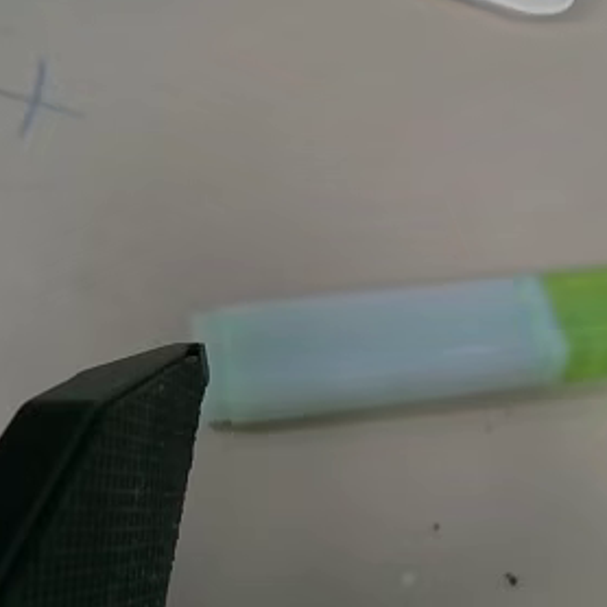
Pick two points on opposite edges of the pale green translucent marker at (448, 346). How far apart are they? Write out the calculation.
Real size ≈ 2.5 cm
Edge pixels: (441, 285), (454, 396)
Apparent size = √((454 - 441)² + (396 - 285)²) = 112 px
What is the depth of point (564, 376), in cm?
18.5
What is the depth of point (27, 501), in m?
0.06
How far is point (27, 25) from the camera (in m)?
0.24
